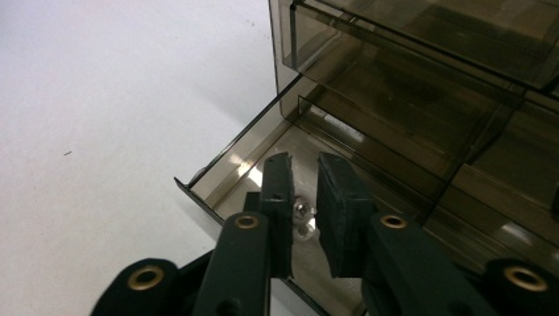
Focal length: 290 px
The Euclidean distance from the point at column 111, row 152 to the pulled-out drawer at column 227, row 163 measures 8 centimetres.
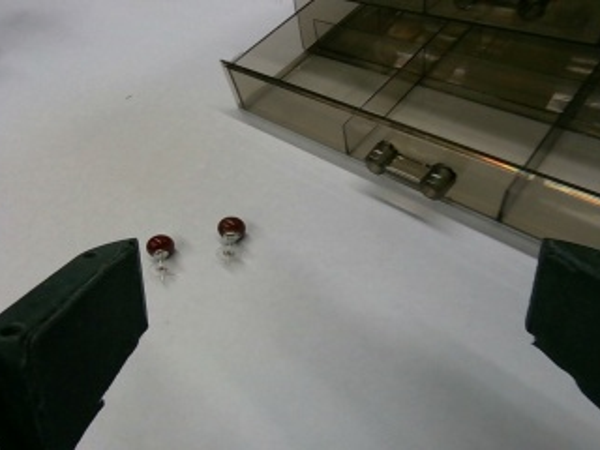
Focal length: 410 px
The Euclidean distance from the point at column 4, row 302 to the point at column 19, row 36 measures 31 centimetres.
